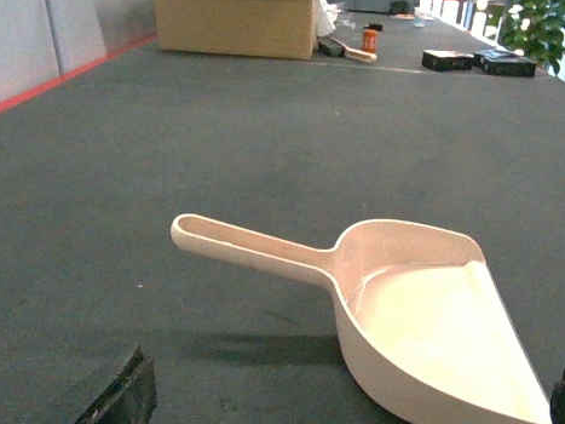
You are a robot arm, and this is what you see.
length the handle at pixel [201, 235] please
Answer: 4.9 in or so.
